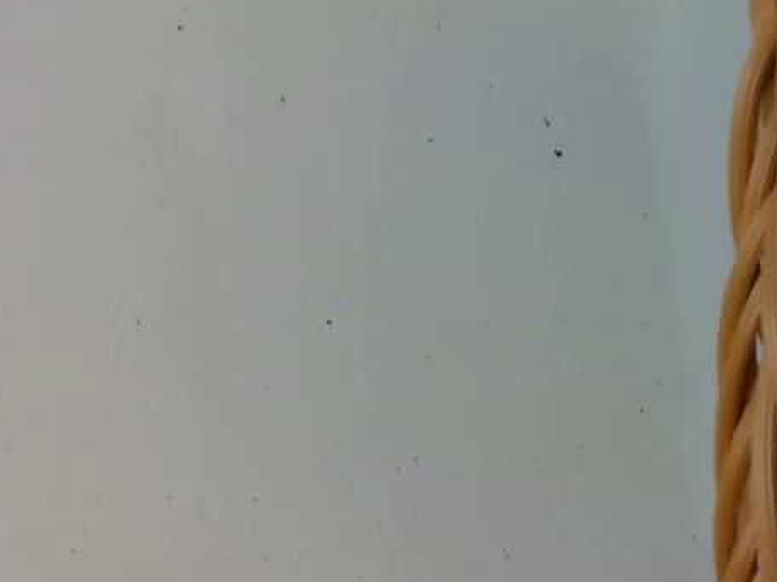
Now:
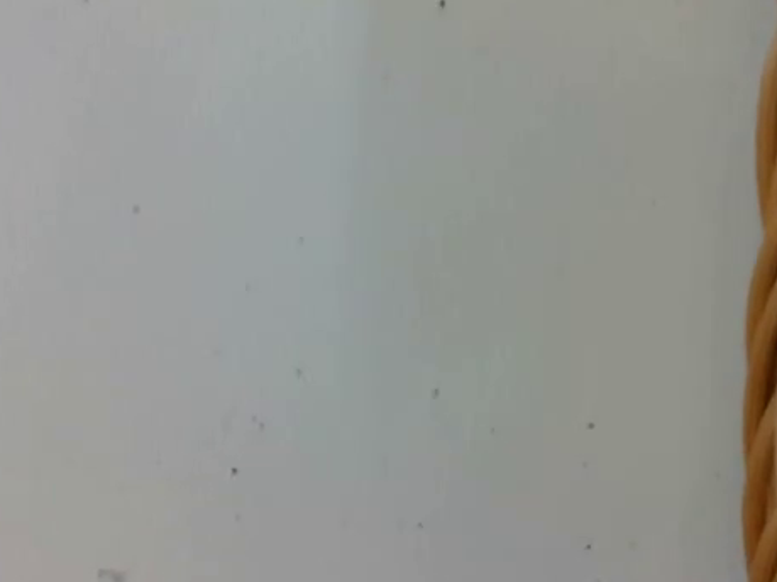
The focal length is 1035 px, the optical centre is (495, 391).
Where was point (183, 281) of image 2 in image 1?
[39, 475]
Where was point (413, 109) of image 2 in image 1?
[137, 374]
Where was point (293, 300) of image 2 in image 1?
[93, 473]
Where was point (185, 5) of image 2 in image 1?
[20, 355]
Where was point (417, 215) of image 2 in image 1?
[148, 422]
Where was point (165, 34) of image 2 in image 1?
[13, 370]
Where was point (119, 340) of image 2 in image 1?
[13, 507]
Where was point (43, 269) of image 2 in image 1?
out of view
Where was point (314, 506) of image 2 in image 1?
[121, 567]
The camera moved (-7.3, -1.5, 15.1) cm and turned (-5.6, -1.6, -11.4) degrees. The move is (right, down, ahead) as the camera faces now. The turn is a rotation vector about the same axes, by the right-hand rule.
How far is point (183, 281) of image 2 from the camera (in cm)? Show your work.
Same point in image 1: (39, 475)
Lens distortion: small
Without the rotation = (39, 475) rotated by (5.6, 1.6, 11.4) degrees = (75, 286)
Disparity in x = 75 - 183 = -108 px
Pixels from centre = 75 - 495 = -420 px
Depth = (focal length * move right - pixels from centre * move ahead) / disparity = (1035 * (-7.3) - (-420) * 15.1) / (-108) = (-7555.5 - (-6342)) / (-108) = -1213.5 / (-108) = 11.2 cm
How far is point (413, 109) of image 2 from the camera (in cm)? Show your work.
Same point in image 1: (137, 374)
Lens distortion: small
Without the rotation = (137, 374) rotated by (5.6, 1.6, 11.4) degrees = (186, 206)
Disparity in x = 186 - 413 = -227 px
Pixels from centre = 186 - 495 = -309 px
Depth = (focal length * move right - pixels from centre * move ahead) / disparity = (1035 * (-7.3) - (-309) * 15.1) / (-227) = (-7555.5 - (-4665.9)) / (-227) = -2889.6 / (-227) = 12.7 cm
